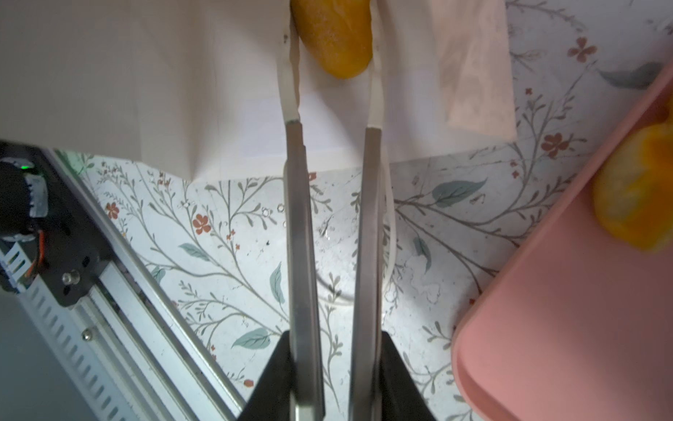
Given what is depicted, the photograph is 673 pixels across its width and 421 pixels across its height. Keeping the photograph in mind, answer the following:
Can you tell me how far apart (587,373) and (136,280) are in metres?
0.32

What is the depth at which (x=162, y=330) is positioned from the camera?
209mm

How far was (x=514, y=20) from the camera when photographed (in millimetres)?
141

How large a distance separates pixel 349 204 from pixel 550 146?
121 millimetres

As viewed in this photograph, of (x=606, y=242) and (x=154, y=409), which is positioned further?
(x=154, y=409)

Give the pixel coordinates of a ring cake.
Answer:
(647,190)

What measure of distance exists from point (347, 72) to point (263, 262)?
13.4 centimetres

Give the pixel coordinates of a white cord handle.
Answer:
(393, 228)

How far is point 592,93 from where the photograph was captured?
0.13m

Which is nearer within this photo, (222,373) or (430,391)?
(430,391)

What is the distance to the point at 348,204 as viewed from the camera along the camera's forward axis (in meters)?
0.17

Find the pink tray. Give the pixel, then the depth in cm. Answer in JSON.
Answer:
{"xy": [556, 334], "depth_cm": 14.0}

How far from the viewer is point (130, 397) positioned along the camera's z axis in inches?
8.50

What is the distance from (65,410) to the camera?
23.5 cm

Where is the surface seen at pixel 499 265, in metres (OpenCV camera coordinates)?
(0.099, 0.031, 0.148)

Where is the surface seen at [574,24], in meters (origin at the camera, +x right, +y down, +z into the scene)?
(0.134, -0.098, 0.134)

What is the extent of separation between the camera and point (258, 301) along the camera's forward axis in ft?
0.61

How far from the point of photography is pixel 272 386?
6.7cm

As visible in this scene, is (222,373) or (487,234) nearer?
(487,234)

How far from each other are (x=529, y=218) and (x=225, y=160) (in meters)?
0.21
